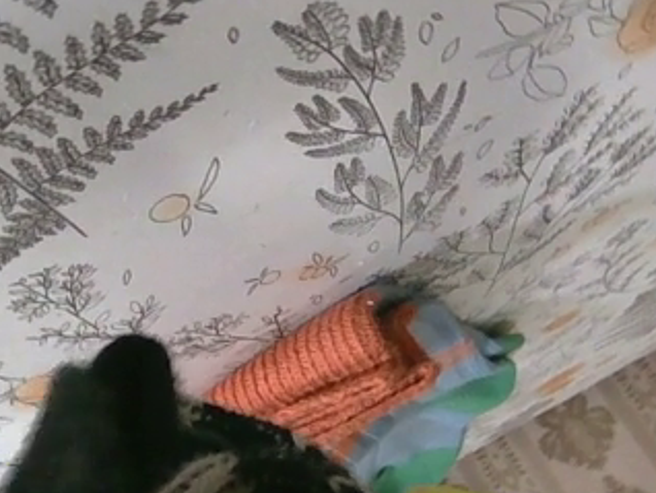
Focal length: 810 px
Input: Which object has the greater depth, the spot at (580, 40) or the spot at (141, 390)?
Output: spot at (580, 40)
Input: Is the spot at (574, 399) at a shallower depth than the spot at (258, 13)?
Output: nope
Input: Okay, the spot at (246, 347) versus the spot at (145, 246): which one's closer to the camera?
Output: spot at (145, 246)
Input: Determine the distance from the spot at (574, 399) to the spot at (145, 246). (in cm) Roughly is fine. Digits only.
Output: 65
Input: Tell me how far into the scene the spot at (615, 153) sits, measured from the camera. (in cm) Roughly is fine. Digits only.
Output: 24
